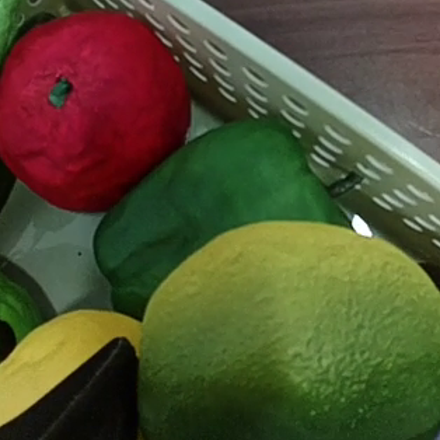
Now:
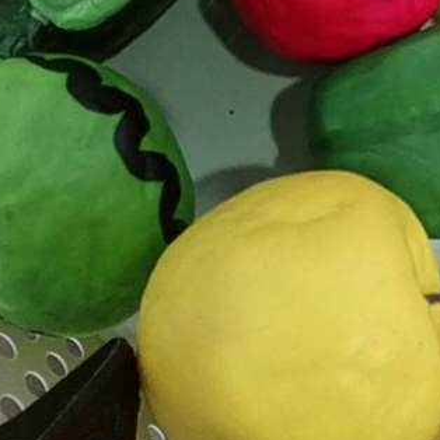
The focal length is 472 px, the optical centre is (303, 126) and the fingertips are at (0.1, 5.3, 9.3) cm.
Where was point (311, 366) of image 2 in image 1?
out of view
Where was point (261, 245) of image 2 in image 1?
[13, 382]
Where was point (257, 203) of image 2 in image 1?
[20, 351]
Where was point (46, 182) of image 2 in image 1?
out of view
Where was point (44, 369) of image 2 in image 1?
out of view
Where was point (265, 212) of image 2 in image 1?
[22, 356]
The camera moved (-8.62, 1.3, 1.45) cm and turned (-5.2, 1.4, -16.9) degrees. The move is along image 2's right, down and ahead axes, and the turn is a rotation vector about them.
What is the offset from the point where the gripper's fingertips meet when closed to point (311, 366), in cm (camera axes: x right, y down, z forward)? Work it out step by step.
In image 1: out of view, so can't triangulate
Estimated depth ≈ 7.0 cm
Right of the camera ≈ 0.1 cm
Down from the camera ≈ 3.9 cm
From the fingertips = (right, down, depth) − fingertips = (0.1, 3.9, 7.0) − (0.1, 5.3, 9.3) = (0.0, -1.4, -2.3) cm
Is that point where the fingertips would close? no
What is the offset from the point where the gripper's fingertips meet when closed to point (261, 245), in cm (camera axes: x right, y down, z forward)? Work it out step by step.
In image 1: (13, 382)
Lens distortion: too large to triangulate
Estimated depth ≈ 8.0 cm
Right of the camera = (x − centre x) × depth / focal length = (261 − 303) × 8.0 / 472 = -0.7 cm
Down from the camera = (y − centre y) × depth / focal length = (245 − 126) × 8.0 / 472 = 2.0 cm
From the fingertips = (right, down, depth) − fingertips = (-0.7, 2.0, 8.0) − (0.1, 5.3, 9.3) = (-0.8, -3.3, -1.3) cm
Is that point where the fingertips would close? no
